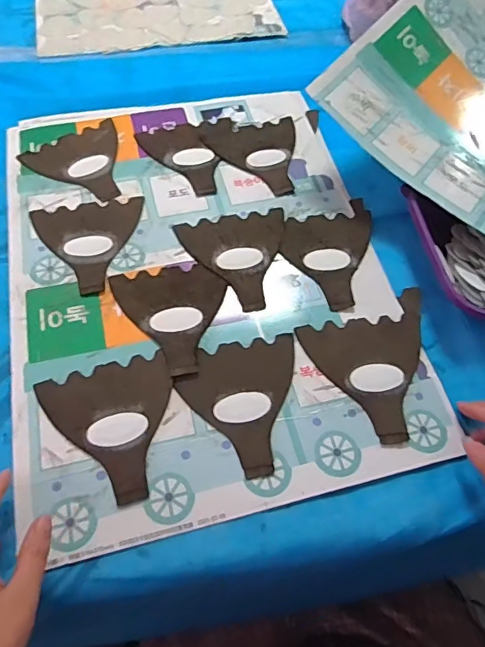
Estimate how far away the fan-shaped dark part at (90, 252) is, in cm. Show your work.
Endpoints: (29, 215), (141, 215)
Real size ~ 12.3 cm
Apparent size = 141 - 29 = 112 px
Focal length ~ 480 px
Distance = focal length * real size / apparent size = 480 * 12.3 / 112 = 52.7 cm
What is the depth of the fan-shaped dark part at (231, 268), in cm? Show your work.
Endpoints: (172, 230), (283, 230)
Real size ~ 12.1 cm
Apparent size = 283 - 172 = 111 px
Distance = focal length * real size / apparent size = 480 * 12.1 / 111 = 52.3 cm
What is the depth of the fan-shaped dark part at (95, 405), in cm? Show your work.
Endpoints: (97, 366), (139, 501)
Real size ~ 12.5 cm
Apparent size = sqrt((139 - 97)**2 + (501 - 366)**2) = 141 px
Distance = focal length * real size / apparent size = 480 * 12.5 / 141 = 42.6 cm
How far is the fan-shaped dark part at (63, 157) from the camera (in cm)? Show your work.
Endpoints: (17, 159), (116, 159)
Real size ~ 12.2 cm
Apparent size = 116 - 17 = 99 px
Distance = focal length * real size / apparent size = 480 * 12.2 / 99 = 59.2 cm
